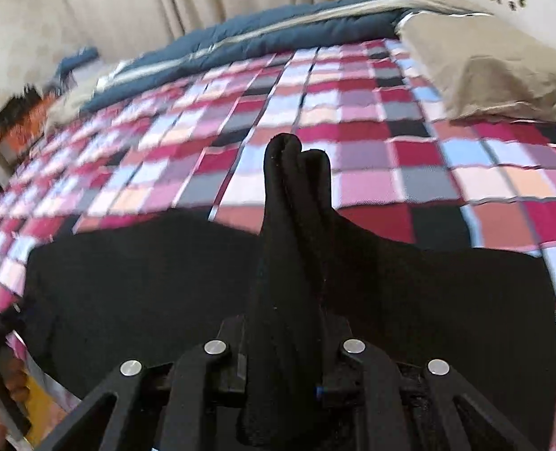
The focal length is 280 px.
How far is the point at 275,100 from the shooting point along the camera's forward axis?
19.14 inches

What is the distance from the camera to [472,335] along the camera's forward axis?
137 millimetres

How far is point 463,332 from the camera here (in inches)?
5.50

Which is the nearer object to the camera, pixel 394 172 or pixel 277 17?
pixel 394 172

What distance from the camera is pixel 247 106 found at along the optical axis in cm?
49.2

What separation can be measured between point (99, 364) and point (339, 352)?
24.8 cm

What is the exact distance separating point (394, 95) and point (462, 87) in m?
0.135

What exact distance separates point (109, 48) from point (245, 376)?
2.300 metres

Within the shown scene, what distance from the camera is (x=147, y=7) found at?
1154mm

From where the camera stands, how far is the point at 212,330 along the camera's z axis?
8.18 inches

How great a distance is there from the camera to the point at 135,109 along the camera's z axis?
70.7cm

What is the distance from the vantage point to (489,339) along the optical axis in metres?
0.131

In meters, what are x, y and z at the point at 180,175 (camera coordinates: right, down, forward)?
(-0.144, -0.074, 0.384)

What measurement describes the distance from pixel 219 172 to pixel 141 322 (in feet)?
0.714

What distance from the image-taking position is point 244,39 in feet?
2.355

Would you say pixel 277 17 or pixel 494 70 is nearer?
pixel 494 70

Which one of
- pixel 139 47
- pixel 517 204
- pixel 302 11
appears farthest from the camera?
pixel 139 47

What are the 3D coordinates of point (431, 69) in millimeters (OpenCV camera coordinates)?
(271, -277, 375)

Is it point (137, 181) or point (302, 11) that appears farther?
point (302, 11)

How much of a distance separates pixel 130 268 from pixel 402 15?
2.933 ft

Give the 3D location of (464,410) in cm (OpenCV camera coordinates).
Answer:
(4.8, 4.8, 4.7)

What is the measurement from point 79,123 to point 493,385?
138.3 cm

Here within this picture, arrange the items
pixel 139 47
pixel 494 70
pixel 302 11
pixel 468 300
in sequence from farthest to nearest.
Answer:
pixel 139 47 → pixel 302 11 → pixel 494 70 → pixel 468 300
